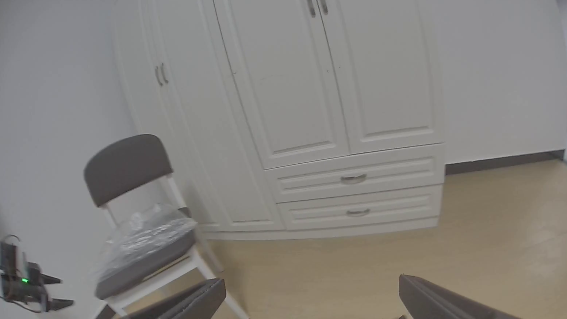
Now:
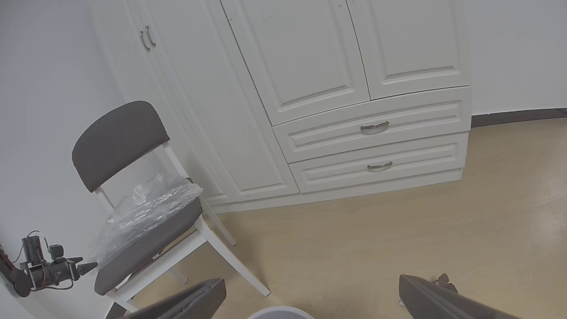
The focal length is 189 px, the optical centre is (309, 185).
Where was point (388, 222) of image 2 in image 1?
[362, 264]
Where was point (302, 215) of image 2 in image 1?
[286, 251]
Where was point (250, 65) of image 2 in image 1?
[248, 116]
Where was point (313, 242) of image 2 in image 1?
[293, 276]
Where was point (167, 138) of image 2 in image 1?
[171, 170]
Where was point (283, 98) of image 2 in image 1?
[274, 147]
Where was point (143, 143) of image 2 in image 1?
[149, 173]
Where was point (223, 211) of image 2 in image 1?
[215, 237]
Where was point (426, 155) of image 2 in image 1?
[401, 204]
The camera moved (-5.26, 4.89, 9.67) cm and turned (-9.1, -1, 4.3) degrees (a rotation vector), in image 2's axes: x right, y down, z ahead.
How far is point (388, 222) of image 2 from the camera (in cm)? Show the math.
Same point in image 1: (362, 264)
Lens distortion: small
Corrected for the turn = (362, 264) rotated by (9.1, 1, -4.3) degrees = (367, 227)
Shift in x = 367 - 388 = -21 px
Pixels from centre = 367 - 309 = 58 px
Depth = (focal length · move right - pixels from centre · move ahead) / shift = (189 · (-5.26) - 58 · 9.67) / (-21) = (-994.14 - 560.86) / (-21) = -1555 / (-21) = 74.0 cm
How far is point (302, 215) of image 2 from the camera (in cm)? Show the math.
Same point in image 1: (286, 251)
Lens distortion: small
Corrected for the turn = (286, 251) rotated by (9.1, 1, -4.3) degrees = (294, 220)
Shift in x = 294 - 302 = -8 px, too small to triangulate
Depth ≈ 94.4 cm
